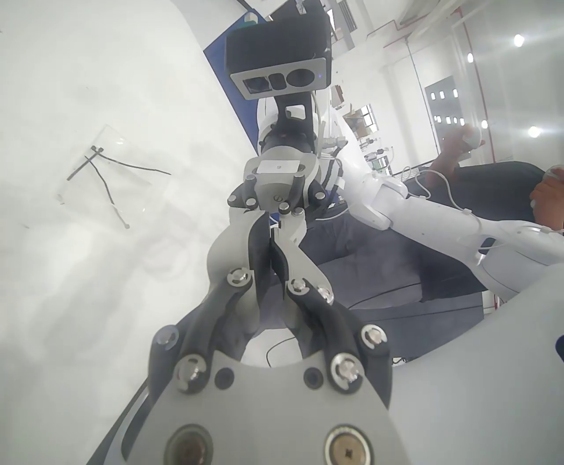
(1) Please report the distance between the lens and point (77, 260).
Solution: Close to 210 millimeters.
(2) Can you see whether point (121, 51) or point (449, 364) is farther from the camera?
Solution: I'd go with point (121, 51).
(3) Could you work out the distance between point (446, 88) and point (492, 86)?
Solution: Around 953 millimeters, point to point.
(4) What is the Euclidean distance between point (77, 260) and point (121, 51)?
Solution: Around 357 millimeters, point to point.
(5) depth from camera for point (492, 86)
Solution: About 3675 millimeters.
(6) what depth is point (446, 367) at
Solution: Looks like 240 millimeters.
(7) what is distance of point (446, 88) to the camera
Solution: About 4441 millimeters.
